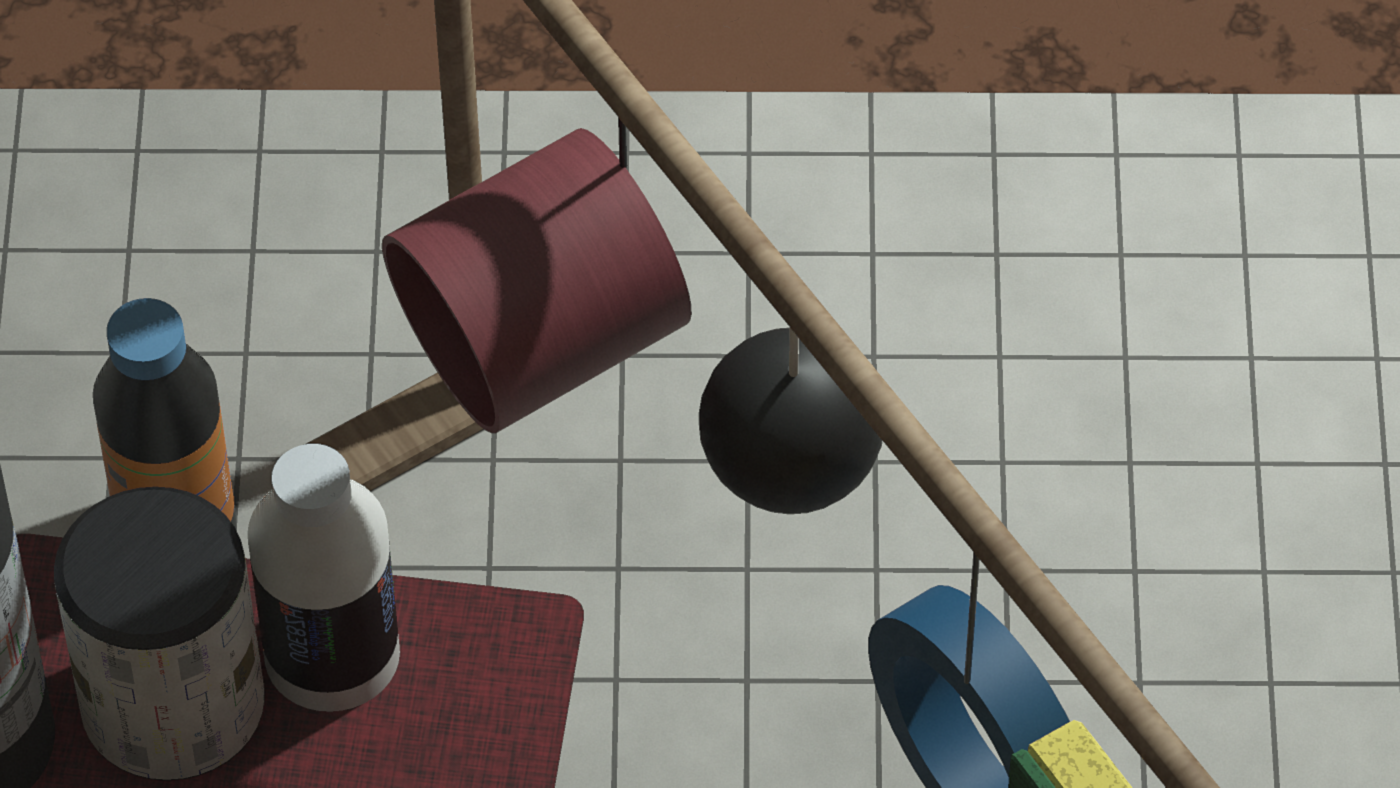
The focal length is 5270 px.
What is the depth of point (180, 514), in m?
2.050
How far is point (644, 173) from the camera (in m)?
2.278
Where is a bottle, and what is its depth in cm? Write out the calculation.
Position in the image: (160, 408)
Edges: (97, 425), (220, 408)
Size in pixels = √((220 - 97)² + (425 - 408)²) = 124 px
Actual size ≈ 4.9 cm
Depth = focal length × actual size / size in pixels = 5270 × 4.9 / 124 = 208.3 cm
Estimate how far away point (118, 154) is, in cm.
228.5
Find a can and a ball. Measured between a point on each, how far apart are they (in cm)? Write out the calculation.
Can: pixel (160, 632), depth ≈ 202.1 cm
Ball: pixel (782, 429), depth ≈ 185.2 cm
Gap across the image ≈ 24.9 cm
Depth gap = 202.1 - 185.2 = 16.9 cm
Distance = √(gap across the image² + depth gap²) = √(24.9² + 16.9²) = 30.1 cm
